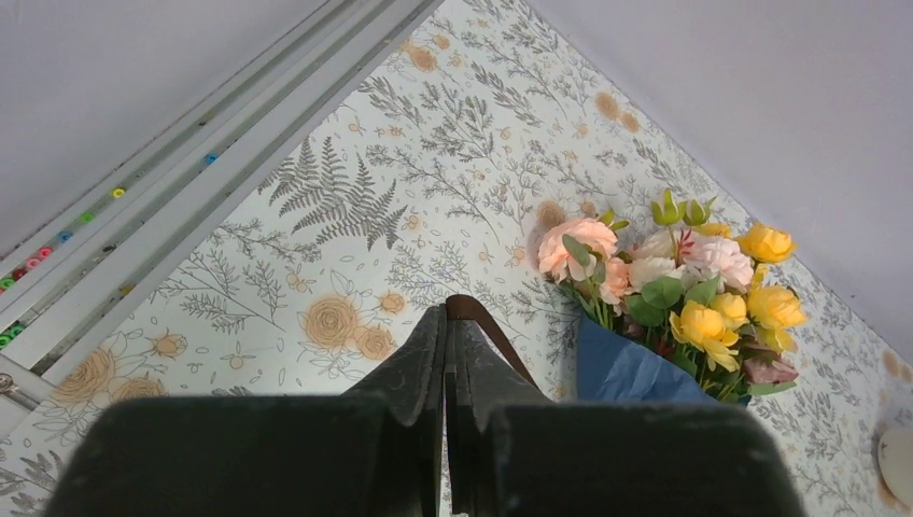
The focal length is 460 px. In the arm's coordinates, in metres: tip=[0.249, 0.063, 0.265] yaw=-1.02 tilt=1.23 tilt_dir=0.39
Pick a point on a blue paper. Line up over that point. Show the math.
Blue paper: pixel (626, 374)
Going straight down, the gripper lands at: (327, 379)
Gap right in the image ≈ 0.246 m
Gap up in the image ≈ 0.007 m
Image right, in the arm's axes = (cos(yaw), sin(yaw)) = (cos(-1.02), sin(-1.02)) = (0.523, -0.852)
Image up, in the arm's axes = (-sin(yaw), cos(yaw)) = (0.852, 0.523)
Move = gap right * image right + gap up * image up = 0.246 * (0.523, -0.852) + 0.007 * (0.852, 0.523) = (0.135, -0.206) m
Goal = tip + move = (0.249, 0.063) + (0.135, -0.206) = (0.384, -0.143) m
Distance to move = sqrt(0.135^2 + (-0.206)^2) = 0.246 m
Lined up before moving (within 0.02 m)? 0.246 >= 0.02, so no
